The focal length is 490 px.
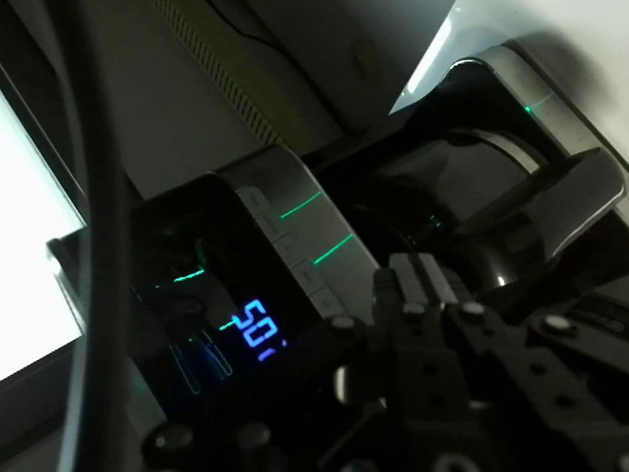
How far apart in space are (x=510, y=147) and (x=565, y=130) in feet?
0.148

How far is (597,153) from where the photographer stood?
28.0cm

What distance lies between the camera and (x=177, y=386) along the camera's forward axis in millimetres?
212

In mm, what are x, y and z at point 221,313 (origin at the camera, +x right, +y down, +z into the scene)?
(-43, 36, 232)

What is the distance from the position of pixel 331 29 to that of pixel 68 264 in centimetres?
62.5

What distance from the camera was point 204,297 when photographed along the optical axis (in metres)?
0.233

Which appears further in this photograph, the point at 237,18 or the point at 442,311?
the point at 237,18

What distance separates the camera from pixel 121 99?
73.7 centimetres

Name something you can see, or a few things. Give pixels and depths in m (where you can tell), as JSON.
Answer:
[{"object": "cable", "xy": [94, 194]}, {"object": "dark carafe", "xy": [463, 174], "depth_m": 0.336}, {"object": "display", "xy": [255, 326], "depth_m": 0.233}]

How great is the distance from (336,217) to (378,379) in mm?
152

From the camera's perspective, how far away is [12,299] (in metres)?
0.580

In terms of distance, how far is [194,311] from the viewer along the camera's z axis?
0.753 ft

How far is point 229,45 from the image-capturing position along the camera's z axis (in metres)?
0.777

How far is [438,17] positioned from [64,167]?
1.662 feet

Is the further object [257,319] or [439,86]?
[439,86]

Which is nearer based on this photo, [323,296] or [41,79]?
[323,296]

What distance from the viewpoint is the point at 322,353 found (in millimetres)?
108

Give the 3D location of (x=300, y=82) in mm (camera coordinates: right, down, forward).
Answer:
(-23, -250, 807)
